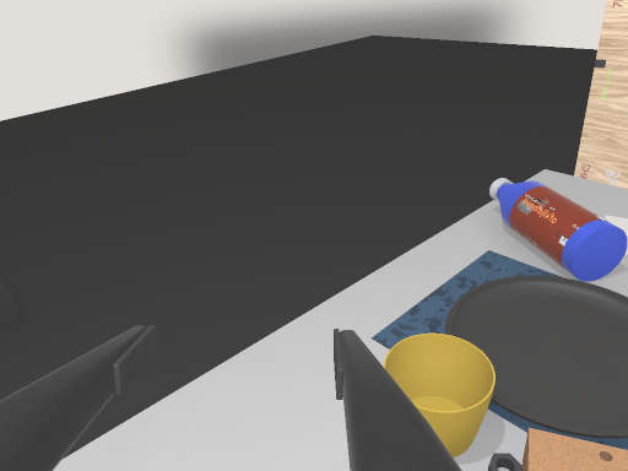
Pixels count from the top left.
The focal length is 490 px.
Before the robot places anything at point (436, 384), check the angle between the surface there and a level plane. 78 deg
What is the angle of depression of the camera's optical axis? 29 deg
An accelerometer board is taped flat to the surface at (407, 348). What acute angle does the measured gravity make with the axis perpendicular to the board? 85 deg
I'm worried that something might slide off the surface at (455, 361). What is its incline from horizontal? 82 deg
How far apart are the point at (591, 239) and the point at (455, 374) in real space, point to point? 21.6 centimetres
